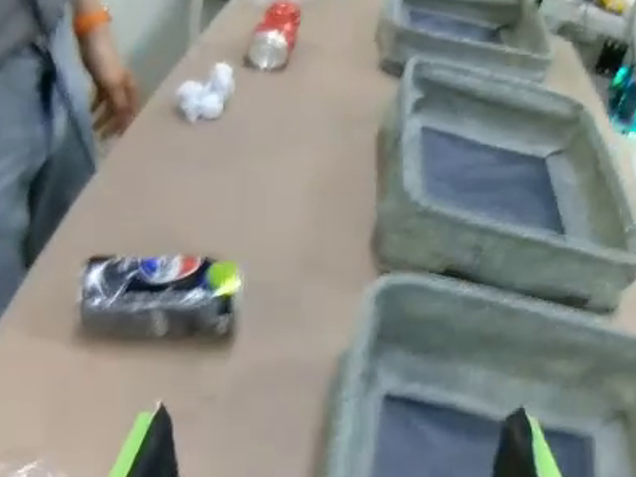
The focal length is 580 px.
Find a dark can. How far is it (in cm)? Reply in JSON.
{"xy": [177, 296], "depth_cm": 37.8}
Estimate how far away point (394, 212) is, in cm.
44.5
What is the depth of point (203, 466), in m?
0.343
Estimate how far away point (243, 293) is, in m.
0.442
